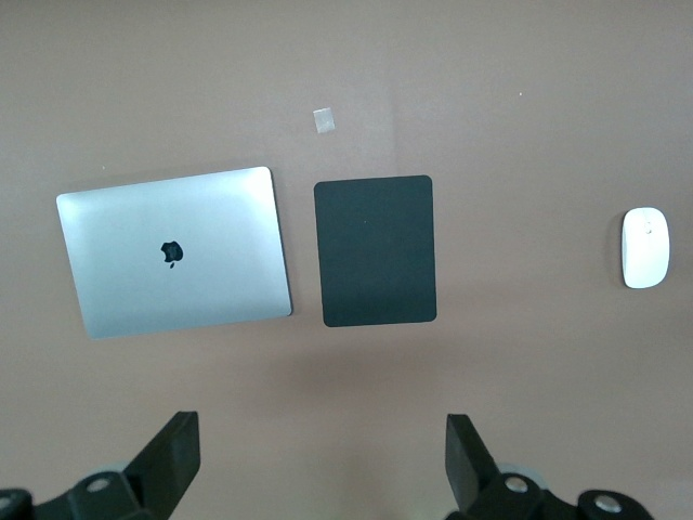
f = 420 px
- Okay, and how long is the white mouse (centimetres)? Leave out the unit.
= 11
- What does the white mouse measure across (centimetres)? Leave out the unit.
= 6
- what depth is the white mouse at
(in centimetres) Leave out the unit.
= 57
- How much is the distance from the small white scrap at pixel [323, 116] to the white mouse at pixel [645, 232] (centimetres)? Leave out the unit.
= 47
